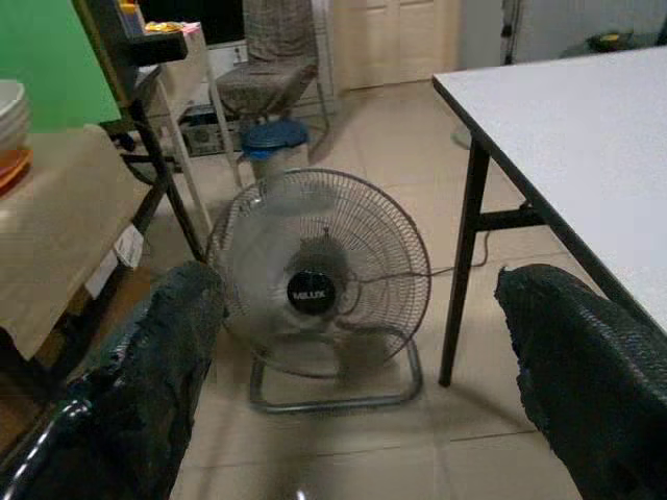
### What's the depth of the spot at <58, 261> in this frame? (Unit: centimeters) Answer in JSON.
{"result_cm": 47}

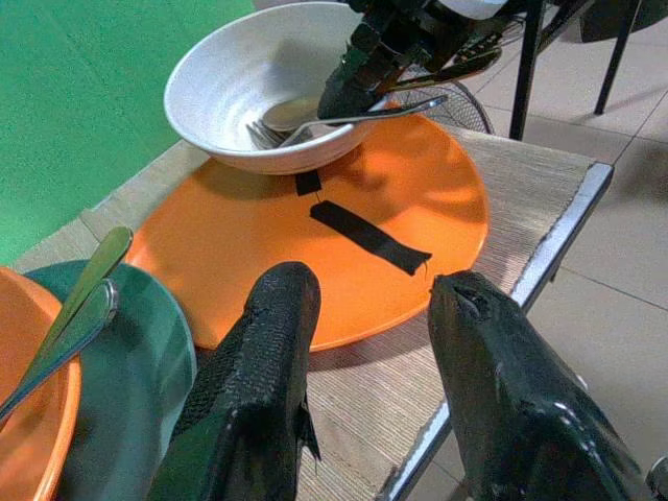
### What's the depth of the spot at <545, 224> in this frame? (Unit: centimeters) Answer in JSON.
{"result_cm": 23}

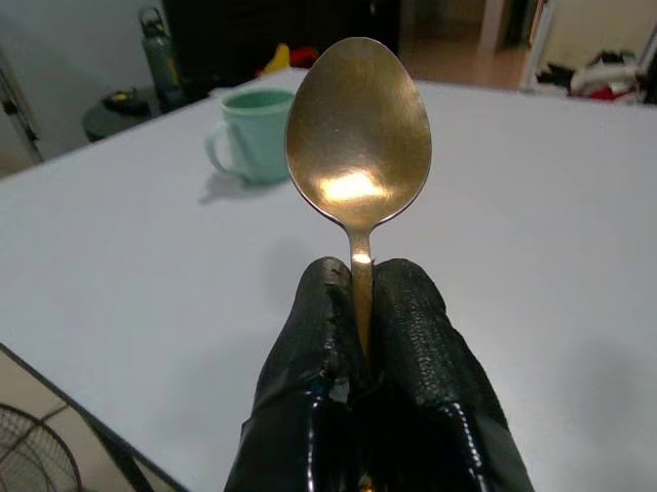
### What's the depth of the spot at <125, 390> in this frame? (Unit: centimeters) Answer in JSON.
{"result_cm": 24}

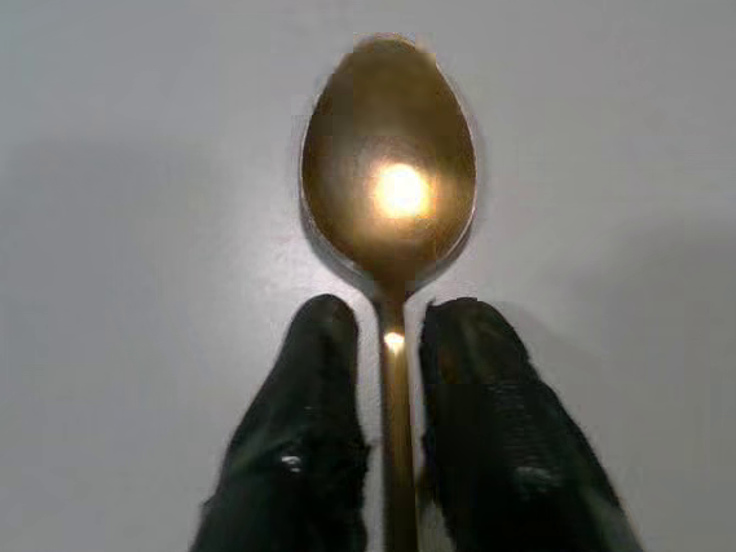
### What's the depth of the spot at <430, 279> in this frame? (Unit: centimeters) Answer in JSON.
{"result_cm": 12}

